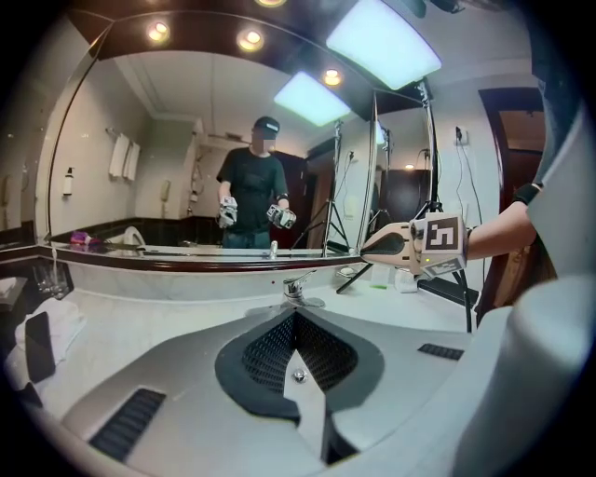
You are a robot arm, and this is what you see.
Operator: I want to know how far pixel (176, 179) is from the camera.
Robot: 120.9 cm
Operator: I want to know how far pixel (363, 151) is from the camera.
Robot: 93.7 cm
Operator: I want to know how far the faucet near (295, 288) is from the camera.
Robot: 37.7 cm
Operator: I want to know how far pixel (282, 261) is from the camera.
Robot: 47.6 cm
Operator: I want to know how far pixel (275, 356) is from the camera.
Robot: 7.5 cm
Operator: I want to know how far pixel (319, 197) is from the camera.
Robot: 202.6 cm
